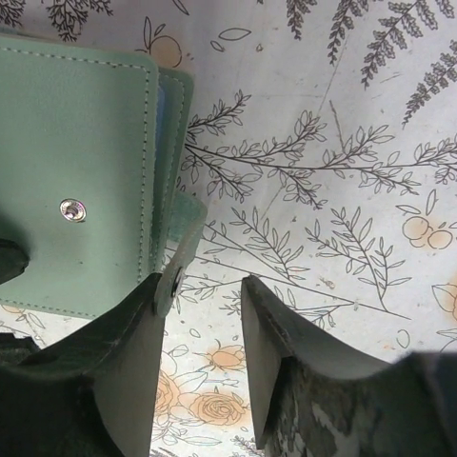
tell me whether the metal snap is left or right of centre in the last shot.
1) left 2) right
1)
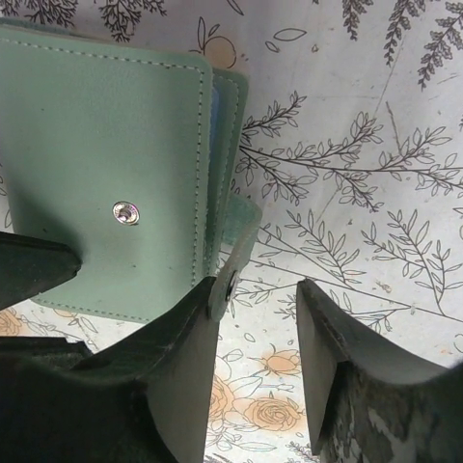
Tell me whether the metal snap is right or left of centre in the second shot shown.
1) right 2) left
2)
